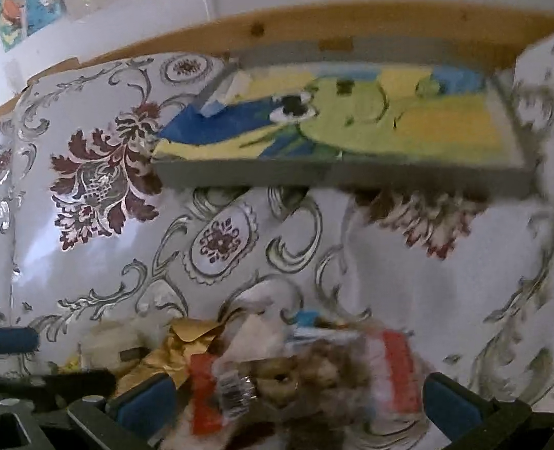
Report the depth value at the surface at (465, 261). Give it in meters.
I'd say 0.263 meters.
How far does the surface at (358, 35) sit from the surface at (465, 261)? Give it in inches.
Somewhere around 14.3 inches.
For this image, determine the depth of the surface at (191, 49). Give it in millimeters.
Estimated at 544 millimeters.
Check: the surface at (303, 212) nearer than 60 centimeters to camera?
Yes.
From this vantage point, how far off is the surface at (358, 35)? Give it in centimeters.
Depth: 47.7 centimeters.
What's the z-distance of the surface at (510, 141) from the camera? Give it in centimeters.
That's 32.4 centimeters.
